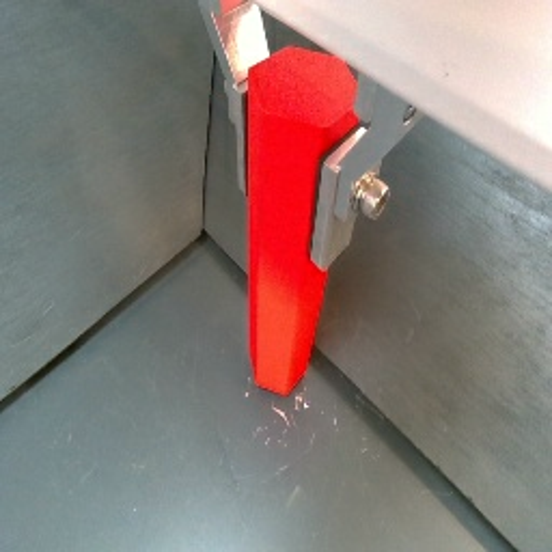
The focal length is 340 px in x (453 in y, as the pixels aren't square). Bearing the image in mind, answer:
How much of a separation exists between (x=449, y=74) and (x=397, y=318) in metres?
0.155

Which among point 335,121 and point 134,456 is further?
point 134,456

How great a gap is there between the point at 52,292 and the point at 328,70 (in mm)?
210

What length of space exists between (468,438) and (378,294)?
0.253 feet

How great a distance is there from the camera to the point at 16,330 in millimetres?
220

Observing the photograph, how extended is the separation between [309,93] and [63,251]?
196mm

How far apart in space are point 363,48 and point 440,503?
7.67 inches

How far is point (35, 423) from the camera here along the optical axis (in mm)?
216

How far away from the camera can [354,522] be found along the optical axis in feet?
0.614

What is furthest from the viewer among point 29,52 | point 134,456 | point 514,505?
point 29,52

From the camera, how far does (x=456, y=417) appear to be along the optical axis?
0.615 feet

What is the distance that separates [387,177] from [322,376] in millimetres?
107

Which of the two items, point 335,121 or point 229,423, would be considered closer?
point 335,121

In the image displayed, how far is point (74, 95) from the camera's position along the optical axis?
24.0 centimetres

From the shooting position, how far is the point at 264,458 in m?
0.205

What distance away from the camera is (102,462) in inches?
8.04

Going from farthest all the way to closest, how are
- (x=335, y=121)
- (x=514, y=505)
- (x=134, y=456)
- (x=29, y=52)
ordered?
(x=29, y=52), (x=134, y=456), (x=514, y=505), (x=335, y=121)

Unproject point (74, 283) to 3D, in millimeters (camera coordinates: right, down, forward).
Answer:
(-139, 3, 239)

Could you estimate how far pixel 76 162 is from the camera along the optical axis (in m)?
0.240

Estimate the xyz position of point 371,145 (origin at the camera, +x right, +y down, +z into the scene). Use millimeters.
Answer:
(34, -33, 110)

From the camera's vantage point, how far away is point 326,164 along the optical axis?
122mm

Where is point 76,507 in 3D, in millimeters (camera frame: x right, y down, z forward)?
(-111, 99, 192)

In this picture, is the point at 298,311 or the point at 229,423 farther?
the point at 229,423
